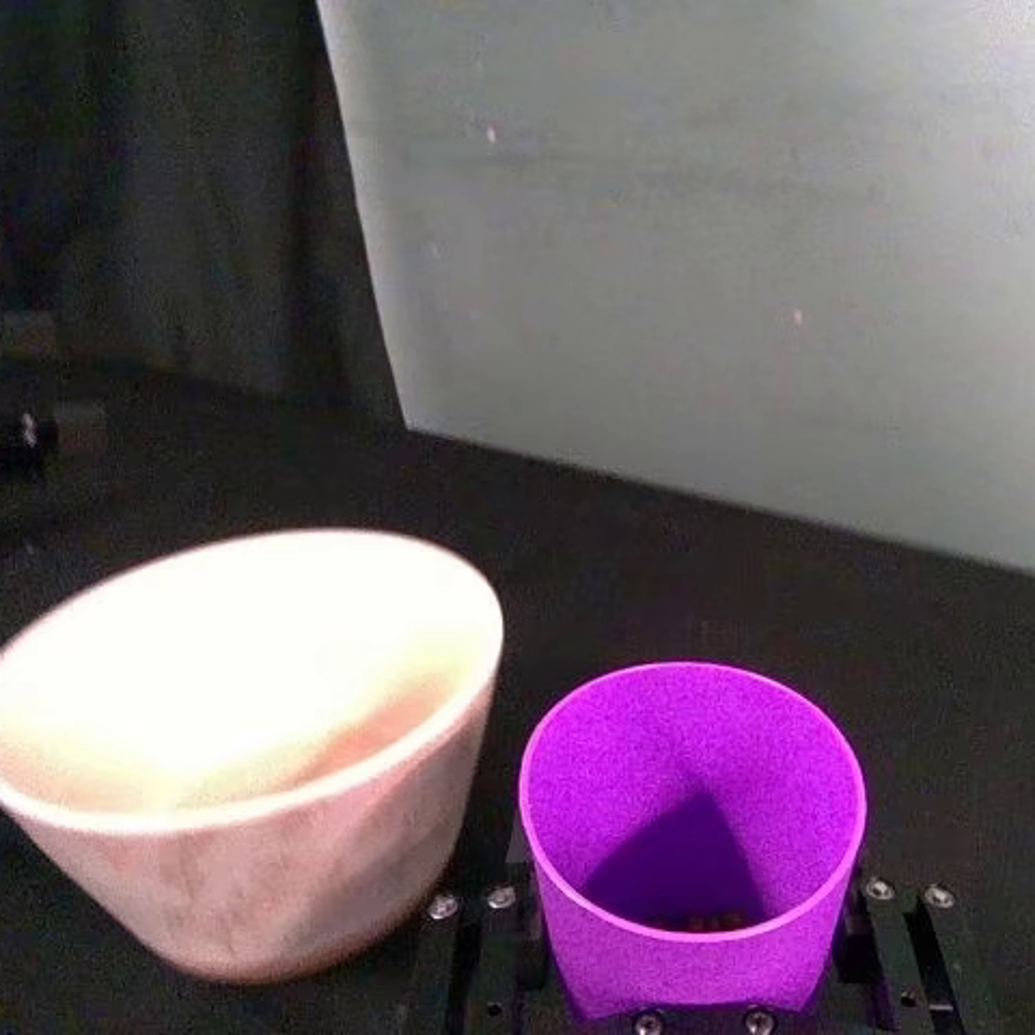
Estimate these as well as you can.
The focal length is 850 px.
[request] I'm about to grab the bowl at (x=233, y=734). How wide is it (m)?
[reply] To fit around the bowl at (x=233, y=734), the fingers should spread 0.130 metres.
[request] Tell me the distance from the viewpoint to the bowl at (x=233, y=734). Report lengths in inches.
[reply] The camera sees the bowl at (x=233, y=734) at a depth of 11.2 inches.
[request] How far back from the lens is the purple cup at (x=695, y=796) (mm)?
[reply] The distance between the lens and the purple cup at (x=695, y=796) is 161 millimetres.
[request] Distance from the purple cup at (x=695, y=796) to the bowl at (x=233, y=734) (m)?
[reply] The segment joining the bowl at (x=233, y=734) and the purple cup at (x=695, y=796) has a length of 0.191 metres.
